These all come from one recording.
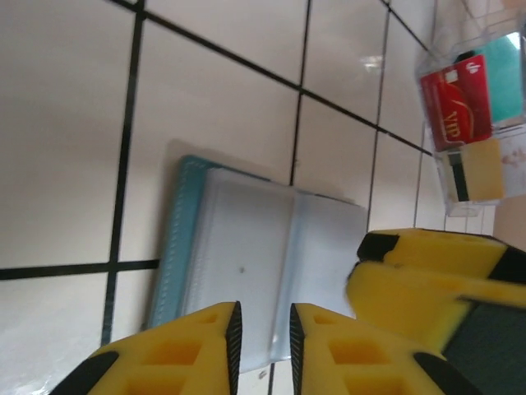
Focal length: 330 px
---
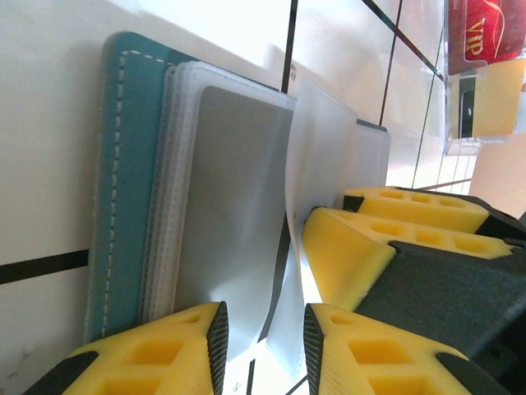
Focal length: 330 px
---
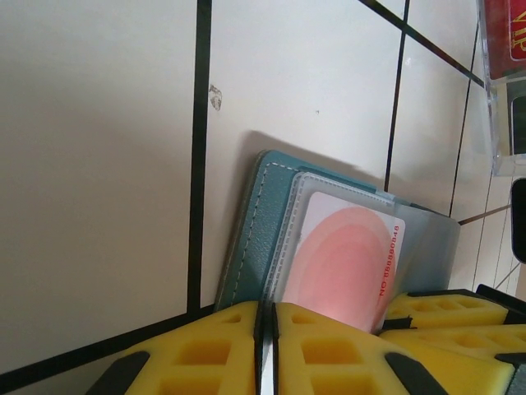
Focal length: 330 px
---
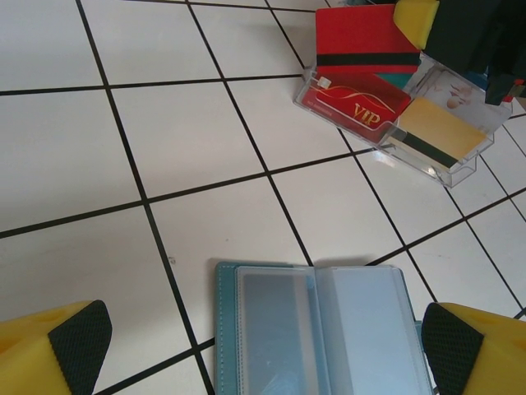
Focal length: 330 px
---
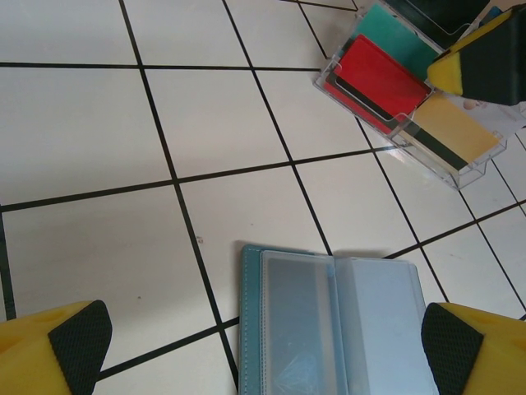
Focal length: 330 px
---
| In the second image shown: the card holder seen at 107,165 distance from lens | 2.8 in |
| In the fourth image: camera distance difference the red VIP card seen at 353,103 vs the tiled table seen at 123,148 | 3.2 in |
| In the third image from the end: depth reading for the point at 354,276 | 4.5 in |
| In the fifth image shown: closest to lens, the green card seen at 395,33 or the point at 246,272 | the point at 246,272 |
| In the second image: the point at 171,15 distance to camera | 3.1 in |
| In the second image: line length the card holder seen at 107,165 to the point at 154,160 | 0.5 in |
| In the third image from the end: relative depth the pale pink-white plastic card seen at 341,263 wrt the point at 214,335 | 1.5 in |
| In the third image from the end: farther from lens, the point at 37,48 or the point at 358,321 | the point at 358,321 |
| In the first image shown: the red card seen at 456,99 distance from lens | 12.4 in |
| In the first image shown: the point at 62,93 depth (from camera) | 4.3 in |
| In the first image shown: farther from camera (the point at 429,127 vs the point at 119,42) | the point at 429,127 |
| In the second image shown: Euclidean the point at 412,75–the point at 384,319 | 7.3 in |
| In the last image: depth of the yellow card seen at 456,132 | 12.8 in |
